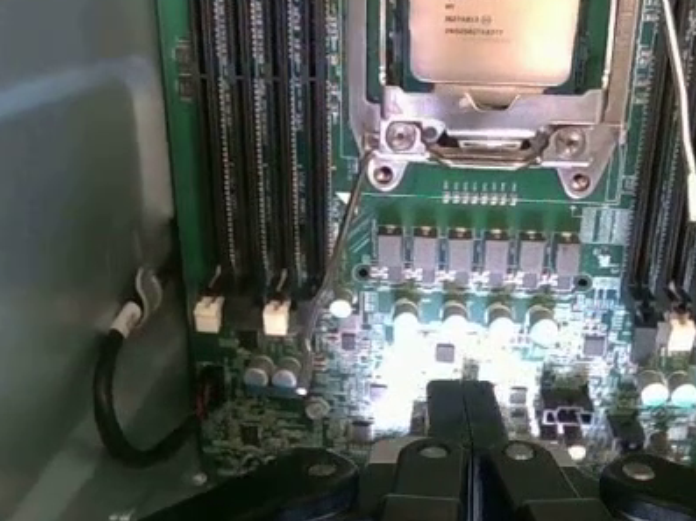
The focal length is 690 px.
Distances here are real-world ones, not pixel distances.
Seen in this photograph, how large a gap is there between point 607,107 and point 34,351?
153mm

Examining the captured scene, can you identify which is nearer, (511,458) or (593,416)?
(511,458)

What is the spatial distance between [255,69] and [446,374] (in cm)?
11.1

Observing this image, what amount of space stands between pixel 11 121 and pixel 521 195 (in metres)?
0.129

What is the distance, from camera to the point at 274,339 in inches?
8.89

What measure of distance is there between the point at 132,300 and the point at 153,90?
60 mm

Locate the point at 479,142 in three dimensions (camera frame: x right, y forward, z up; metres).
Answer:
(0.036, 0.184, 0.032)

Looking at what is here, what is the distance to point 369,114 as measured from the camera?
0.188 m

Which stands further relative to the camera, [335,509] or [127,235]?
[127,235]

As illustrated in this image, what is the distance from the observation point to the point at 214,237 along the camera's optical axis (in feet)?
0.696

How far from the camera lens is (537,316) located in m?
0.205

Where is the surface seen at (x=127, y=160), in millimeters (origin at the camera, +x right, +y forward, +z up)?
(-60, 193, 28)

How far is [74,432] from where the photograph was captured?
177 millimetres

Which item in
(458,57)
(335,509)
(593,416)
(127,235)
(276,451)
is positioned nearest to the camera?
(335,509)

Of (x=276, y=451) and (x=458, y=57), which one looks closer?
(x=458, y=57)

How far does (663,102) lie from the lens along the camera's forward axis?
0.175m

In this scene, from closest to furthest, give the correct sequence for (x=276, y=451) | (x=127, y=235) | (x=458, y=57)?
(x=458, y=57) < (x=127, y=235) < (x=276, y=451)

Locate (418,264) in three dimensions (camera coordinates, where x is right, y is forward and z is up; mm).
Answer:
(21, 202, -1)

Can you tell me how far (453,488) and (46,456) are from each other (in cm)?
10.7

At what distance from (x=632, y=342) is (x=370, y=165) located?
90 millimetres

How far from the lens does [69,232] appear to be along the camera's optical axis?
16.7cm

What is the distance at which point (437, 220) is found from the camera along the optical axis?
20.1 cm

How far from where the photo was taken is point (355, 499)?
4.15 inches
